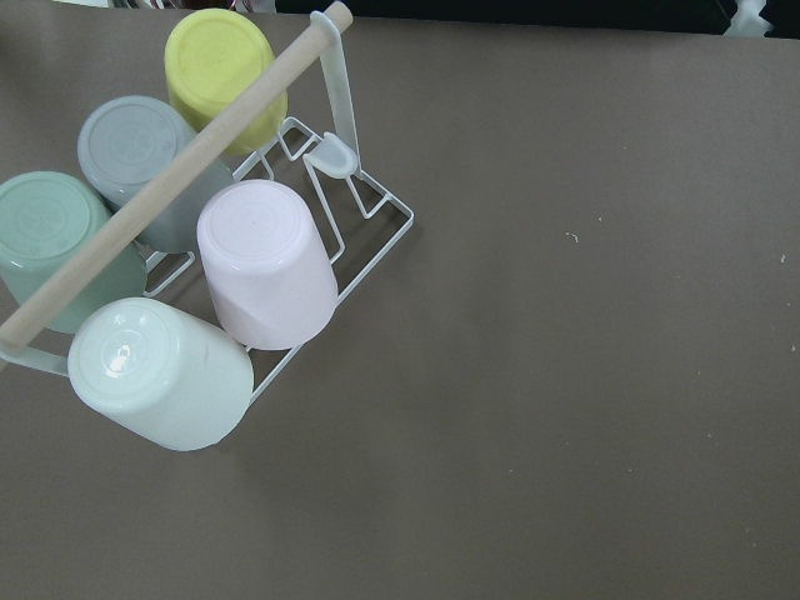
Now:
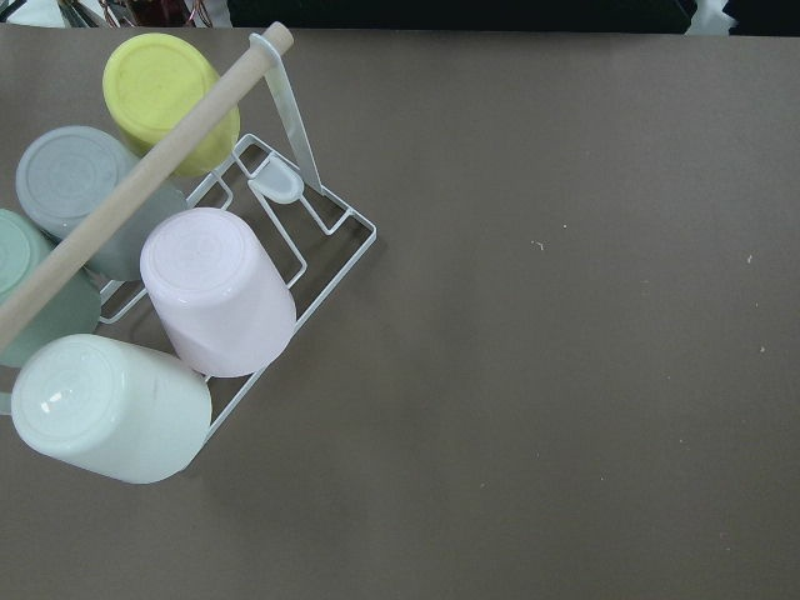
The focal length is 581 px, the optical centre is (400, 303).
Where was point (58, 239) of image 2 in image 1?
[116, 204]
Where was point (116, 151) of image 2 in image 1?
[176, 122]
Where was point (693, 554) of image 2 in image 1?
[718, 547]
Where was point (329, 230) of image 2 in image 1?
[367, 214]
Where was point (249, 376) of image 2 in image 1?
[287, 351]
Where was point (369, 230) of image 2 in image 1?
[406, 216]
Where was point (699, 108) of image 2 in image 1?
[736, 108]
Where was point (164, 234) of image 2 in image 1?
[221, 203]
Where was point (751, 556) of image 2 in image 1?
[776, 552]
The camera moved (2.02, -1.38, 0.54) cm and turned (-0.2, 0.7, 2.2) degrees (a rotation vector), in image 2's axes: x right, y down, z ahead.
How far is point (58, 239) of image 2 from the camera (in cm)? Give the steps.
Match in image 1: (116, 204)
Lens distortion: small
Without the rotation = (116, 204) rotated by (0.2, -0.7, -2.2) degrees = (103, 212)
Parallax in x = 103 - 58 = 45 px
Pixels from centre = 103 - 400 = -297 px
Depth = (focal length * move right - pixels from centre * move ahead) / parallax = (581 * 2.02 - (-297) * 0.54) / 45 = (1173.62 - (-160.38)) / 45 = 1334 / 45 = 29.6 cm
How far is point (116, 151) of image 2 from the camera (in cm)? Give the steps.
Match in image 1: (176, 122)
Lens distortion: small
Without the rotation = (176, 122) rotated by (0.2, -0.7, -2.2) degrees = (161, 128)
Parallax in x = 161 - 116 = 45 px
Pixels from centre = 161 - 400 = -239 px
Depth = (focal length * move right - pixels from centre * move ahead) / parallax = (581 * 2.02 - (-239) * 0.54) / 45 = (1173.62 - (-129.06)) / 45 = 1302.68 / 45 = 28.9 cm
